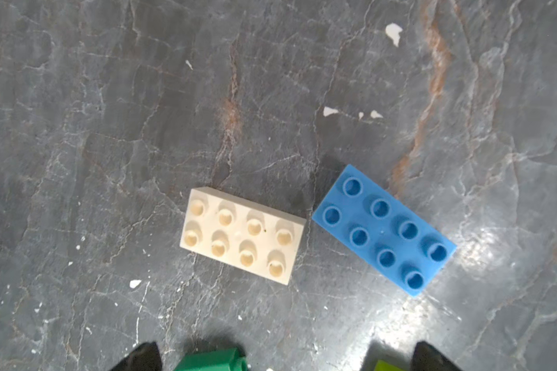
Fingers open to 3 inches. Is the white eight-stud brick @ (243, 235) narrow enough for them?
Yes.
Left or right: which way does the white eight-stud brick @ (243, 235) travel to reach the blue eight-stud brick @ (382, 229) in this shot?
Right.
